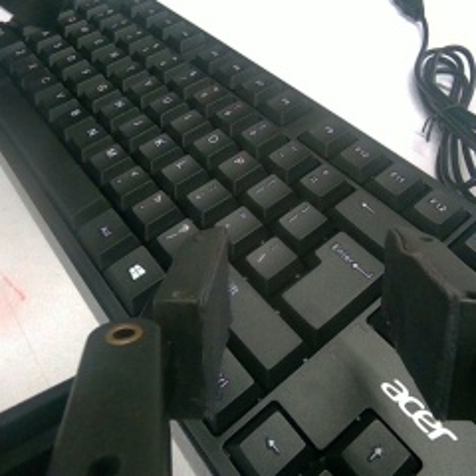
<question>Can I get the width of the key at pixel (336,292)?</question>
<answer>20 millimeters</answer>
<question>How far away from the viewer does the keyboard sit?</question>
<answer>186 millimeters</answer>
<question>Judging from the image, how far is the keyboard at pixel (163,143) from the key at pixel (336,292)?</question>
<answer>100 millimeters</answer>
